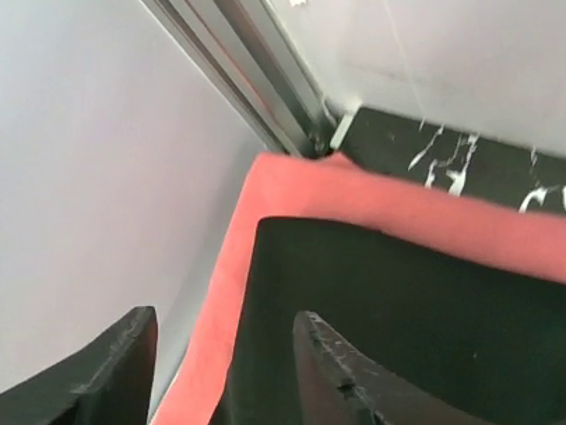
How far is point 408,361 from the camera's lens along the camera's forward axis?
0.213 metres

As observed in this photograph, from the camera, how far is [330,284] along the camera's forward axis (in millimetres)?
235

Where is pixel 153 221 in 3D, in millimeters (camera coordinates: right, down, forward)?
(-65, 5, 267)

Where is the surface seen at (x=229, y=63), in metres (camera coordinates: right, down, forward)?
(-0.025, -0.069, 0.257)

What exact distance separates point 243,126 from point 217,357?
126 millimetres

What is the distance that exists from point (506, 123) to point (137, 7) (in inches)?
6.55

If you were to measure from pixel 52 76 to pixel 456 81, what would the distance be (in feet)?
0.537

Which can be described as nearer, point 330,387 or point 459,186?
point 330,387

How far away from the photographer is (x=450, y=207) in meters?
0.244

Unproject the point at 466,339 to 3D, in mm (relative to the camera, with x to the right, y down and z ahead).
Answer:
(70, 49, 212)

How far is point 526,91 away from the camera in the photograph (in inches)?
8.90

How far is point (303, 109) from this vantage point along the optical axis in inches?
12.14

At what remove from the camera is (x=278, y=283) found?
0.787ft

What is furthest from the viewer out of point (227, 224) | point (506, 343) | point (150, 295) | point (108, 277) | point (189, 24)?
point (227, 224)

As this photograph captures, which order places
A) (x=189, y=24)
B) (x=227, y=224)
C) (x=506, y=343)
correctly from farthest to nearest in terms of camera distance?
(x=227, y=224) → (x=189, y=24) → (x=506, y=343)

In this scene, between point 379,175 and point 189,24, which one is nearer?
point 189,24

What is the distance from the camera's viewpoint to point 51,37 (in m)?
0.192

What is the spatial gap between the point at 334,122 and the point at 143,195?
0.407 feet

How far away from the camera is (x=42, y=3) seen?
0.185m

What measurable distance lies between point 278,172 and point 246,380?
106 millimetres

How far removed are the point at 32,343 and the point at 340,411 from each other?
18.1 cm

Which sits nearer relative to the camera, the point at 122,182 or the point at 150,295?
the point at 122,182

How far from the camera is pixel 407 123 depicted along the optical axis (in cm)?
29.3
